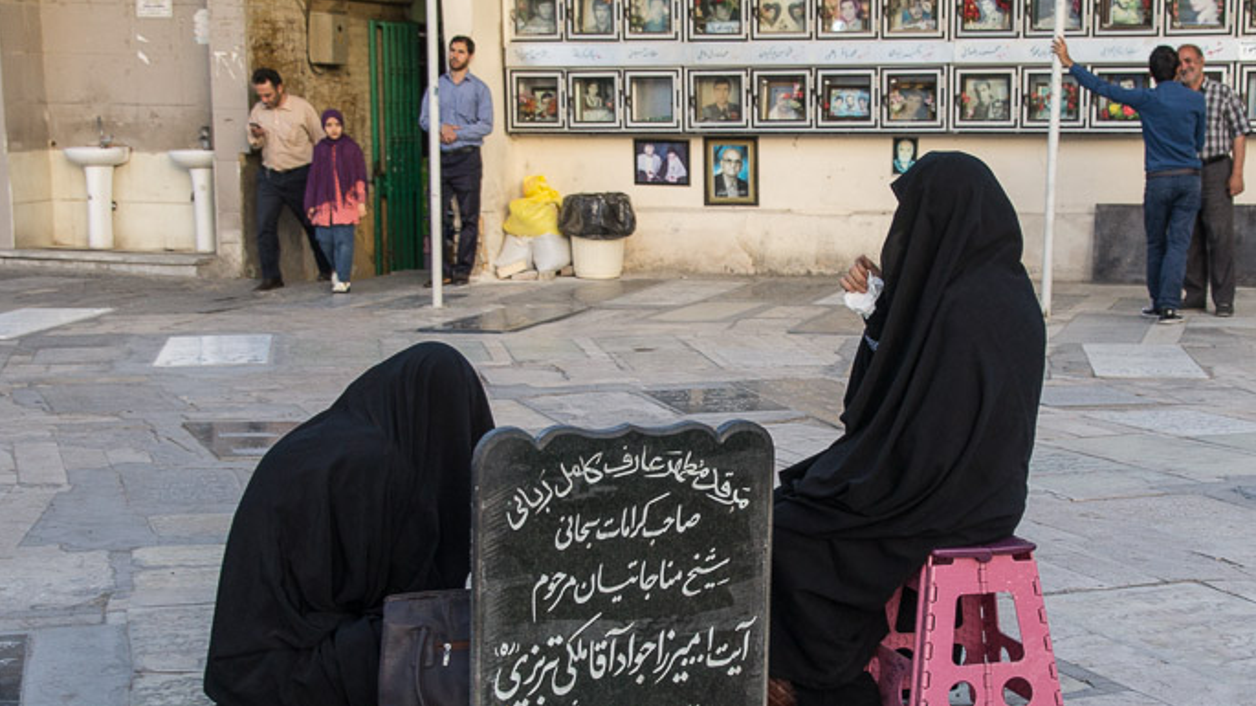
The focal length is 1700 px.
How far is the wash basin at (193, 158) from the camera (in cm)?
1471.1
